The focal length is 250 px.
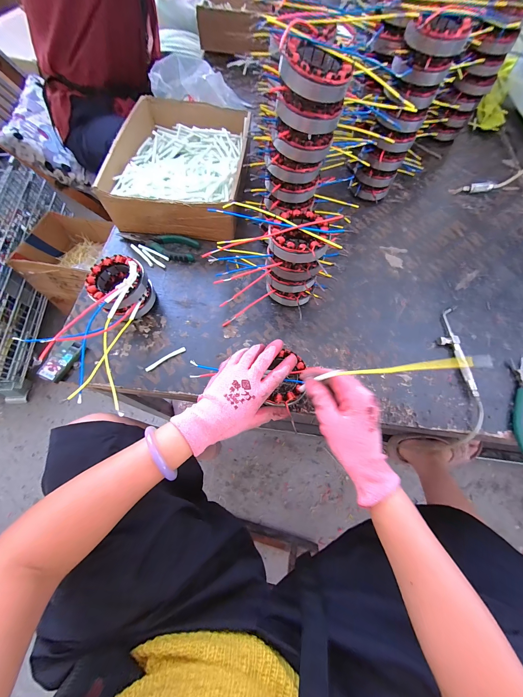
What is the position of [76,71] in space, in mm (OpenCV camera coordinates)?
(-465, -697, 632)

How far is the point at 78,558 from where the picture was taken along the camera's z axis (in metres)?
0.259

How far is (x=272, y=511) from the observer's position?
2.625ft

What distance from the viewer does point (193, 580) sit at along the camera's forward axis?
34.9 centimetres

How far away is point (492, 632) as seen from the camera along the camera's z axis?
217mm

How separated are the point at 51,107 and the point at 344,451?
1.082 metres

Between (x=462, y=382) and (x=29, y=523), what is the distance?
58.0cm

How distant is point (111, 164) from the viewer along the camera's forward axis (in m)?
0.451

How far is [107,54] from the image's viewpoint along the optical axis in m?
0.610

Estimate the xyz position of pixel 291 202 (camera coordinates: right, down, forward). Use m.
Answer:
(0.050, -0.246, 0.423)

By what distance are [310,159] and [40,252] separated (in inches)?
38.22

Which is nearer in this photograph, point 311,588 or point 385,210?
point 311,588

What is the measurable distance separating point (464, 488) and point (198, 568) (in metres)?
0.906

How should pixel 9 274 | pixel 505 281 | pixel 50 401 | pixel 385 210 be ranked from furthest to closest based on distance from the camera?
1. pixel 50 401
2. pixel 9 274
3. pixel 385 210
4. pixel 505 281

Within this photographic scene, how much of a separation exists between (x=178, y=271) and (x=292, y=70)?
0.317 metres

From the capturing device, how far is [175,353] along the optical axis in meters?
0.403

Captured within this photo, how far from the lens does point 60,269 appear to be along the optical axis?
82.7 cm

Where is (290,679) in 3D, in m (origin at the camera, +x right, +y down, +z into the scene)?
(0.032, 0.365, 0.277)

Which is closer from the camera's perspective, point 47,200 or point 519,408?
point 519,408

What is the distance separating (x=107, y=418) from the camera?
37.0 centimetres

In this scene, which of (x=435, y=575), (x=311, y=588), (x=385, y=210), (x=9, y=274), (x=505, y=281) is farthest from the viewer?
(x=9, y=274)

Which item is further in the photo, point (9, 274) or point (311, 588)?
point (9, 274)

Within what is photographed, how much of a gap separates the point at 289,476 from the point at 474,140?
3.726 ft
